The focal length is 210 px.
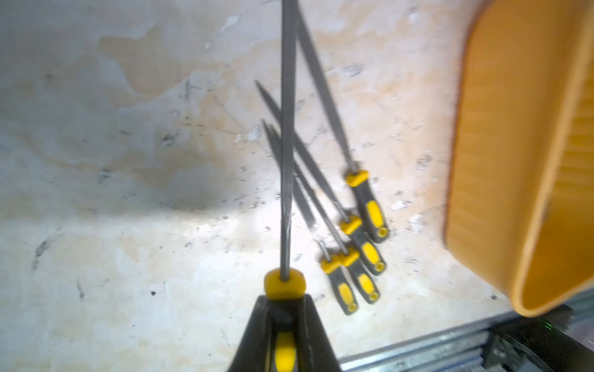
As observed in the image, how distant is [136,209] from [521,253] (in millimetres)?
256

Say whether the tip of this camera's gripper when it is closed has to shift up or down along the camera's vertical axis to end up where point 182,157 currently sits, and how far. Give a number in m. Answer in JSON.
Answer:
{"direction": "up", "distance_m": 0.067}

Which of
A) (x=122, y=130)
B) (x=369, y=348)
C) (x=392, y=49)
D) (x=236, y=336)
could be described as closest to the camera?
(x=122, y=130)

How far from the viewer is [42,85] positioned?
10.1 centimetres

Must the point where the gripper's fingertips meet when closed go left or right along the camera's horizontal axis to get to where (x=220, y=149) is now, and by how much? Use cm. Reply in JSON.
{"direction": "left", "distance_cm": 4.4}

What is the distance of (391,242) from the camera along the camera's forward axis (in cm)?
19.8

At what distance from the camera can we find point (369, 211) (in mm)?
161

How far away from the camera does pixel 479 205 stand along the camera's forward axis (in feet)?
0.55

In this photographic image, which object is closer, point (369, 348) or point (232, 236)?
point (232, 236)

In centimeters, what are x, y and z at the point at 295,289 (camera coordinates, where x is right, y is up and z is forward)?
(0.2, -3.6, 7.7)

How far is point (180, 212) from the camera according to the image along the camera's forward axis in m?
0.14

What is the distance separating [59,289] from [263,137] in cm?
15.3

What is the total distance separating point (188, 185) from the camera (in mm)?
132

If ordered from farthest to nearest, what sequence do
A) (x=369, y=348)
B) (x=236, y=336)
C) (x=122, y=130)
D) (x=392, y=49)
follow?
(x=369, y=348) → (x=236, y=336) → (x=392, y=49) → (x=122, y=130)

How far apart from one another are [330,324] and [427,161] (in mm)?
170

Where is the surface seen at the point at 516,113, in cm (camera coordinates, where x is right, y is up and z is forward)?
(14.7, 4.4, 13.4)

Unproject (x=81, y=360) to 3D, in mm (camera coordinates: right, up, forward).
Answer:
(-143, -112, 143)

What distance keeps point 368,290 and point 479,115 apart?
15.9 centimetres

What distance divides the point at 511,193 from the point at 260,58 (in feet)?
0.62

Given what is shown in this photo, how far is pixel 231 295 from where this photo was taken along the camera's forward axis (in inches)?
6.40

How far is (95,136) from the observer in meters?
0.11

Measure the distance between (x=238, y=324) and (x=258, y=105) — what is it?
0.529ft

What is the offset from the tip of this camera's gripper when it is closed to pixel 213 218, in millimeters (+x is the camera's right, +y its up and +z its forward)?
(-51, 30, 47)

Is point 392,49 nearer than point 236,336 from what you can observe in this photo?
Yes

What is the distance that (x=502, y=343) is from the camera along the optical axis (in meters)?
0.30

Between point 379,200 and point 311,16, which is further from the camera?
point 379,200

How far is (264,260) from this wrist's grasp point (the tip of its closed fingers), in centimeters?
7.0
